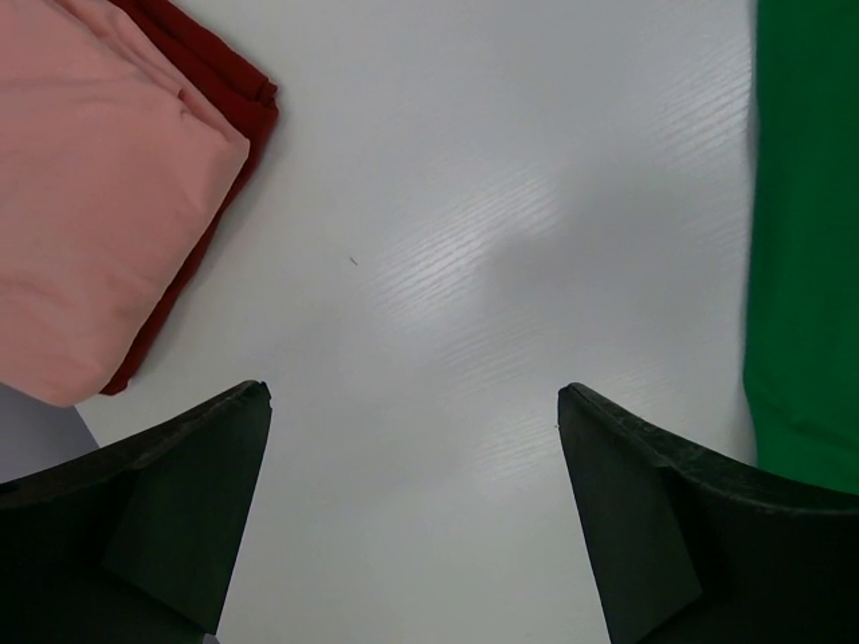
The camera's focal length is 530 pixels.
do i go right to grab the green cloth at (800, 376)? Yep
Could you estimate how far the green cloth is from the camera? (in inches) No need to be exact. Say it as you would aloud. Eleven inches
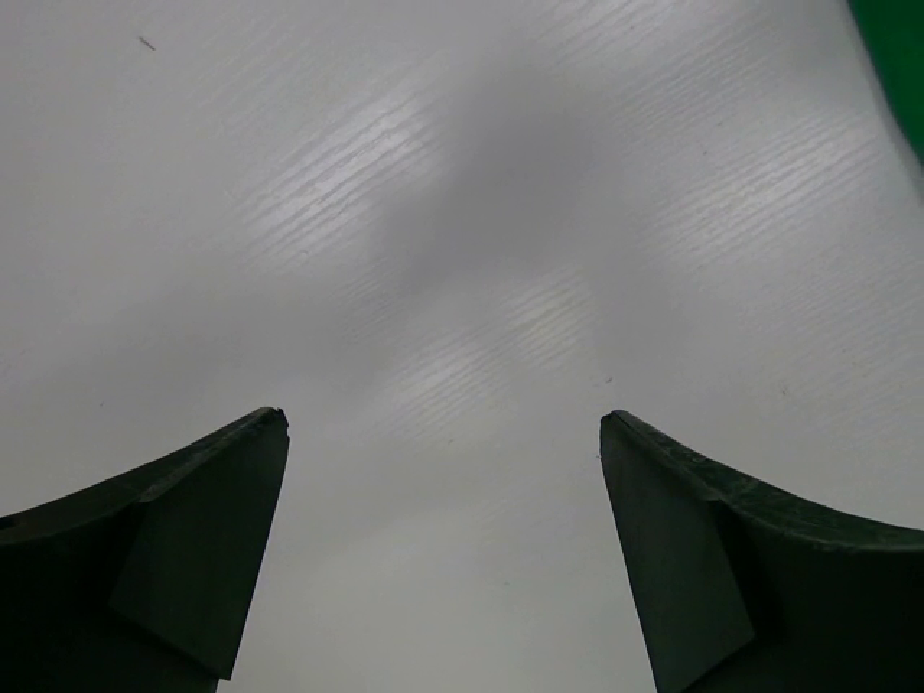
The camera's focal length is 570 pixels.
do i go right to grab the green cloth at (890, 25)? Yep
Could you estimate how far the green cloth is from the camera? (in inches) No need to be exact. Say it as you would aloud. Eight inches
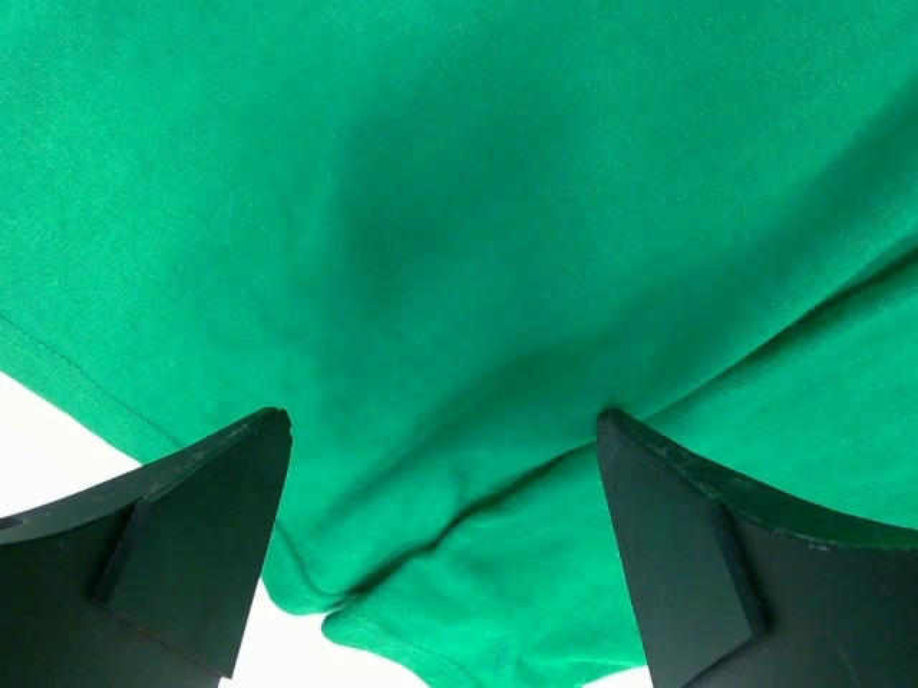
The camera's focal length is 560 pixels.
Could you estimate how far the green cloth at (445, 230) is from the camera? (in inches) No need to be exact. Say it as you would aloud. Six inches
